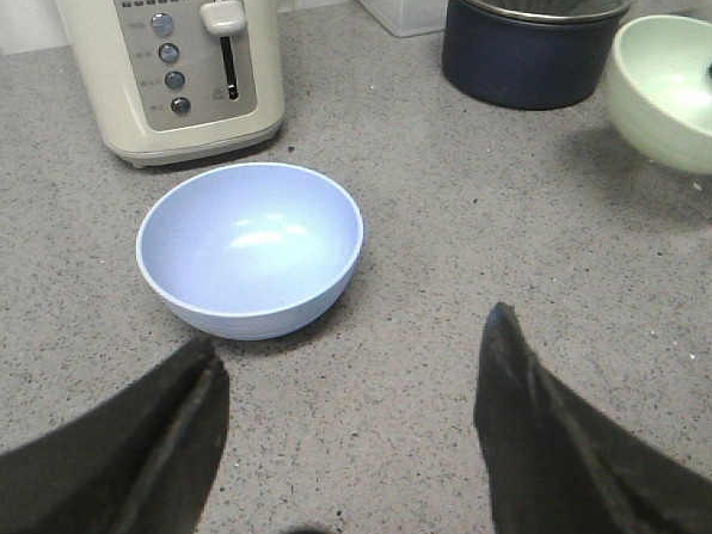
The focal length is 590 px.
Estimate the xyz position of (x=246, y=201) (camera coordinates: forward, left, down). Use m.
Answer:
(0.404, 0.075, -0.045)

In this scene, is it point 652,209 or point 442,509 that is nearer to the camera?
point 442,509

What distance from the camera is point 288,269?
394 millimetres

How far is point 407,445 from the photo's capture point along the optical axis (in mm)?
319

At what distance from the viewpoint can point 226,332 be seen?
0.326m

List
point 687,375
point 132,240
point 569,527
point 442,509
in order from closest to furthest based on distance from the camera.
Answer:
point 569,527, point 442,509, point 687,375, point 132,240

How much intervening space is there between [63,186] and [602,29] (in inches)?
18.13

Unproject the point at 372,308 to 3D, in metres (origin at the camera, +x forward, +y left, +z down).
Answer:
(0.384, -0.011, 0.027)

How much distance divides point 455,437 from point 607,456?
0.257m

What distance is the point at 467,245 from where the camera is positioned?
422 mm

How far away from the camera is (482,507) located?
0.974 ft

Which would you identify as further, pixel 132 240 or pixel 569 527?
pixel 132 240

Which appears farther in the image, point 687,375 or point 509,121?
point 509,121

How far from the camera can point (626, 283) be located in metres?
0.398

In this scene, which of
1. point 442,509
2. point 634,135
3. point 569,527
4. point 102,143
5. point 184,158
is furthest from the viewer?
point 102,143

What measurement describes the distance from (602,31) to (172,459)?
531mm

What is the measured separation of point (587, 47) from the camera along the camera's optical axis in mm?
505

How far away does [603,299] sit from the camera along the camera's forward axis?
389 mm

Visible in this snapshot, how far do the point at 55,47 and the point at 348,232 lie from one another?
448 millimetres

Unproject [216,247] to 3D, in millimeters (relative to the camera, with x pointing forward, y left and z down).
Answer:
(397, 93, -13)

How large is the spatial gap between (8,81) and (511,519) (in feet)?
2.067

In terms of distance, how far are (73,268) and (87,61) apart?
0.141 m

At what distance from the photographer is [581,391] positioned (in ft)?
1.121
